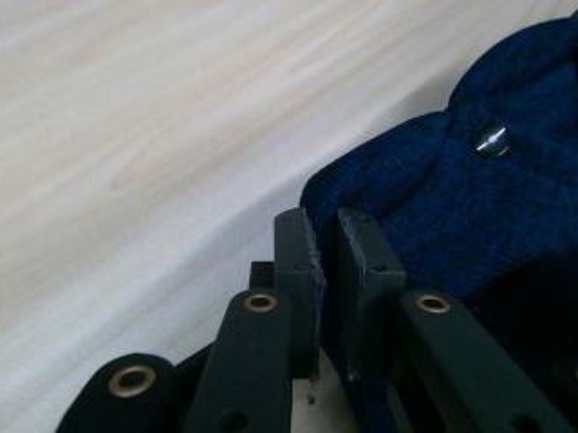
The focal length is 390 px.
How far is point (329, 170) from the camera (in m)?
0.10
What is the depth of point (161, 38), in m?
0.20
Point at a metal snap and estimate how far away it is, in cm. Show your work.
Pixel: (490, 138)
Edge pixels: (491, 119), (491, 157)
Size in the image = 157 - 119 = 38 px
True size ≈ 1.2 cm
Distance = focal length · true size / size in the image = 390 · 1.2 / 38 = 12.3 cm
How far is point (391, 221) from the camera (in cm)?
10.4
